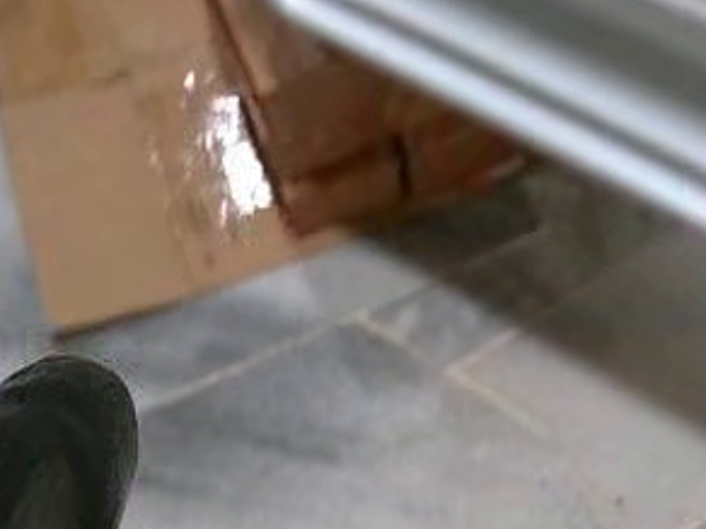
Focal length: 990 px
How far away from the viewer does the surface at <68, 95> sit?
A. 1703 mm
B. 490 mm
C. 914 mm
C

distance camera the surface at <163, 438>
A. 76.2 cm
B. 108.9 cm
A

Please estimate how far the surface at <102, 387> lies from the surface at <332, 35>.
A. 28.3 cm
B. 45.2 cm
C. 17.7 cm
B

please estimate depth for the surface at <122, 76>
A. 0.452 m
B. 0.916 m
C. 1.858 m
B

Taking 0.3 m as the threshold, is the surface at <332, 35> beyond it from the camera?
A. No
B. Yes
B

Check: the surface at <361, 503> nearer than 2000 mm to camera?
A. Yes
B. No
A

